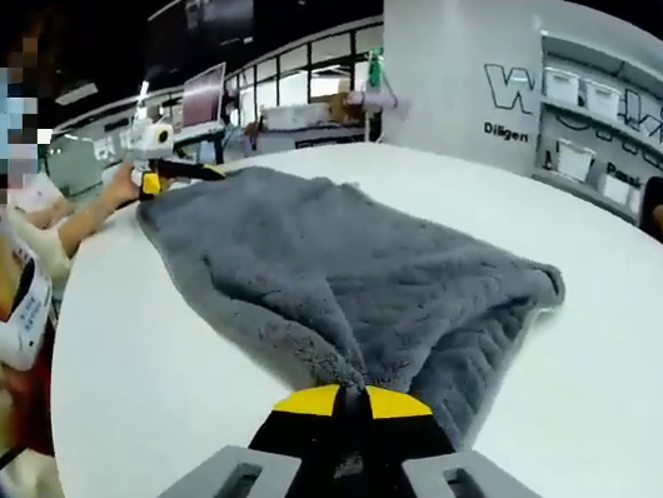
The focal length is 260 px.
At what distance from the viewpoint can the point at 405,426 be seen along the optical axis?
0.069 metres

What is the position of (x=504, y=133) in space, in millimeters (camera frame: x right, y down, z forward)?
(1611, -1138, 1947)

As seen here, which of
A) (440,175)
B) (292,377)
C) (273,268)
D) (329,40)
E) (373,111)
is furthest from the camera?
(329,40)

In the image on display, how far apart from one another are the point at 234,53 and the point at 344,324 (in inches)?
256.24

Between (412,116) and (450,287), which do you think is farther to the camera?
(412,116)

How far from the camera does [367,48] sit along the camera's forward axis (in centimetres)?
312.1

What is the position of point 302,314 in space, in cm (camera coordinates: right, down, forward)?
(-1.8, 4.0, 15.8)

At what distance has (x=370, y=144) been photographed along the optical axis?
1.144m

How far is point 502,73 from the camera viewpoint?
5.557 feet

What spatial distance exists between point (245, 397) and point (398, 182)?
0.486 metres

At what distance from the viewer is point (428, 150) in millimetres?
2554

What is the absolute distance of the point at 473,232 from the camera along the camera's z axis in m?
0.303

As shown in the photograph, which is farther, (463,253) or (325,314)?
(463,253)

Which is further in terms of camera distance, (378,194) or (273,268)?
(378,194)

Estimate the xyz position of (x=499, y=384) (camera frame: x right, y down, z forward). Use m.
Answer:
(0.096, 0.077, 0.115)

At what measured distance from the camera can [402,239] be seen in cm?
25.3

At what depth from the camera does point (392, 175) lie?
567 mm

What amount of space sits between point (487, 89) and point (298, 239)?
269.4cm

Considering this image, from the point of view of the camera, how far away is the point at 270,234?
27.3 centimetres

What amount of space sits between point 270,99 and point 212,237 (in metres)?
5.947

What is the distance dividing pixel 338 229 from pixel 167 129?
14.75 inches

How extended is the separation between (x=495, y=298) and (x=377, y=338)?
95 millimetres

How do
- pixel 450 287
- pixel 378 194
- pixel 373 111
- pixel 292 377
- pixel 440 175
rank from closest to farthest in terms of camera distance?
pixel 292 377 < pixel 450 287 < pixel 378 194 < pixel 440 175 < pixel 373 111
